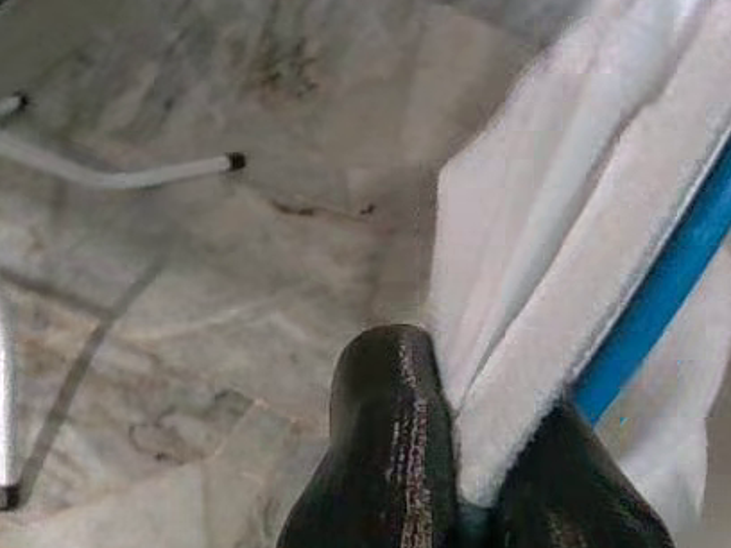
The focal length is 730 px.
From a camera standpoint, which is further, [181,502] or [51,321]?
[51,321]

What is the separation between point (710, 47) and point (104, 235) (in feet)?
3.723

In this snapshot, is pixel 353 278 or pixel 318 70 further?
pixel 318 70

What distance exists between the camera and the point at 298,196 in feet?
3.620

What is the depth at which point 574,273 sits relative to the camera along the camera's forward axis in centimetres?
7.0

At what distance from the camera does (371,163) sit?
43.98 inches

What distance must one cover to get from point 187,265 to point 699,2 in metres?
1.026

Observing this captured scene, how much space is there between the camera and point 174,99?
1.290 meters

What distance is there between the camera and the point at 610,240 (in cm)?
7.0

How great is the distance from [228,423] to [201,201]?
38.2 centimetres

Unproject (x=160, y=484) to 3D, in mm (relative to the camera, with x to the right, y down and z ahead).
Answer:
(-247, 255, 871)

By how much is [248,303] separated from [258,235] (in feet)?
0.390

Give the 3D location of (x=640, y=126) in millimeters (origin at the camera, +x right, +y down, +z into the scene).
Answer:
(28, -15, 73)

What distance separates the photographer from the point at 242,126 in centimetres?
121.9

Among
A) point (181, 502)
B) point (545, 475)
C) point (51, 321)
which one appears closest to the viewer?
point (545, 475)

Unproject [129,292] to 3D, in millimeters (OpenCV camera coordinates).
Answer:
(-333, 29, 1048)

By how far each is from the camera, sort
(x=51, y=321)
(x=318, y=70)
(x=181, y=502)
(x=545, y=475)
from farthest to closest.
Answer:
(x=318, y=70) → (x=51, y=321) → (x=181, y=502) → (x=545, y=475)

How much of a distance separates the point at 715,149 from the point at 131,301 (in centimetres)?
103.5

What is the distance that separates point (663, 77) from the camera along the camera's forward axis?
7.3 centimetres

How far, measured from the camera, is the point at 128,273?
42.18 inches

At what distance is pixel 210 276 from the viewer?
1040 mm

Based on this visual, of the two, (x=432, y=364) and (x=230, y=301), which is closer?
(x=432, y=364)
